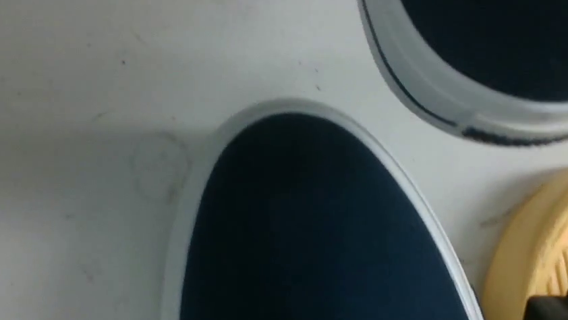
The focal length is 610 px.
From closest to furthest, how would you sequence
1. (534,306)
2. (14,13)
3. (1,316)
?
(534,306)
(1,316)
(14,13)

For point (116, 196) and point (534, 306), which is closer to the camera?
point (534, 306)

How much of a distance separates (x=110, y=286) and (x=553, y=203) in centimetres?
14.8

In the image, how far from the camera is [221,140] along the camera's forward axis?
210mm

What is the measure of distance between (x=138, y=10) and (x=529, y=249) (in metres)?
0.16

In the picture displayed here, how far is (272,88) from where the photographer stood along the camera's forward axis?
0.721 ft

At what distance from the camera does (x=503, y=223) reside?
0.708 feet

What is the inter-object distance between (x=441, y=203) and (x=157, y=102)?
0.10m

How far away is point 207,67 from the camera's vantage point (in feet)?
0.72

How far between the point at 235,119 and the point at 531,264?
110 millimetres

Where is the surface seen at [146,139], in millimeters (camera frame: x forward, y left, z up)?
(208, 46, 7)

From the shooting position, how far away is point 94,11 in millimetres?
218

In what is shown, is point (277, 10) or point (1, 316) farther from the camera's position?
point (277, 10)

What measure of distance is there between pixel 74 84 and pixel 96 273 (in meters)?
0.06

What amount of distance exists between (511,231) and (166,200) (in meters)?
0.12

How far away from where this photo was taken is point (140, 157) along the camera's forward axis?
206 mm

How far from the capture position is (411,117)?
22.4 centimetres

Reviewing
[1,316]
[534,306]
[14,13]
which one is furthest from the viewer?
[14,13]

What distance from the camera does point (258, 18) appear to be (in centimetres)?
22.7

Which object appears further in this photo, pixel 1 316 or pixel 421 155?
pixel 421 155

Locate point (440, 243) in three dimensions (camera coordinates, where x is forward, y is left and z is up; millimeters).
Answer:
(209, -55, -29)

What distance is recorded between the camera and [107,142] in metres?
0.21

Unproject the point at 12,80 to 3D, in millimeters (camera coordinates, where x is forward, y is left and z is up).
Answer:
(207, 88, 25)
